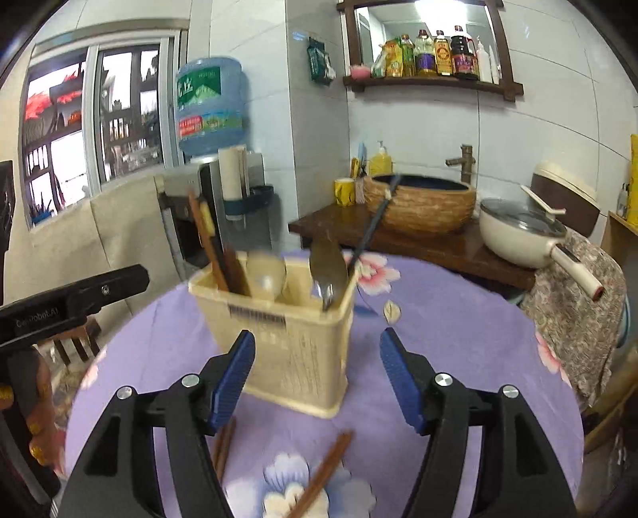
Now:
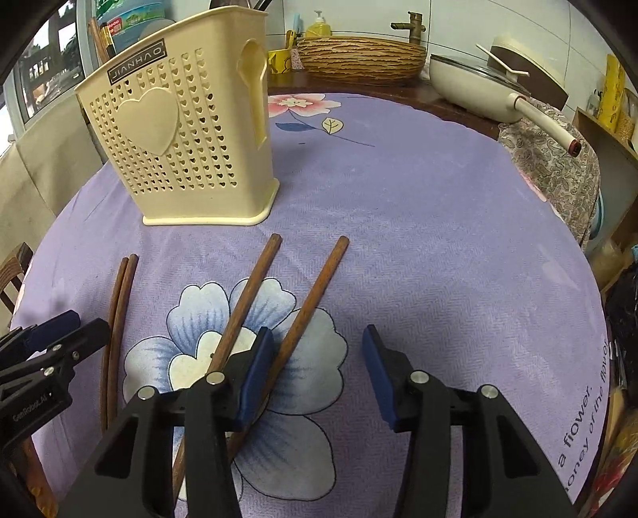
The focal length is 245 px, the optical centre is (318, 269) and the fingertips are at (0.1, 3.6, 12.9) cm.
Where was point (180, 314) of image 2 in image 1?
[273, 469]
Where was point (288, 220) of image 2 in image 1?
[354, 419]
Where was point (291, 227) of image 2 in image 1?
[355, 424]
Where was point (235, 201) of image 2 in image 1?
[319, 403]
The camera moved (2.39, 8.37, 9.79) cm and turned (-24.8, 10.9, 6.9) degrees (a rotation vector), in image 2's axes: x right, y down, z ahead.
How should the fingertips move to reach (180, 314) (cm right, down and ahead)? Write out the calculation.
Same point in image 1: (273, 469)
Lens distortion: too large to triangulate
Depth by eye: about 13.6 cm
Right of the camera: about -8.8 cm
Down from the camera: about 2.8 cm
From the fingertips = (right, down, depth) - fingertips = (-8.8, 2.8, 13.6) - (0.1, 3.6, 12.9) = (-8.9, -0.8, 0.7) cm
Between the fingers? no
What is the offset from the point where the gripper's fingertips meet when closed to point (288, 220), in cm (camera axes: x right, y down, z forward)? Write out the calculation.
Same point in image 1: (354, 419)
Lens distortion: too large to triangulate
Depth by eye: about 18.0 cm
Right of the camera = (x - centre x) * depth / focal length = (288 - 318) * 18.0 / 245 = -2.2 cm
Down from the camera = (y - centre y) * depth / focal length = (220 - 269) * 18.0 / 245 = -3.6 cm
From the fingertips = (right, down, depth) - fingertips = (-2.2, -3.6, 18.0) - (0.1, 3.6, 12.9) = (-2.3, -7.2, 5.1) cm
Between the fingers? no
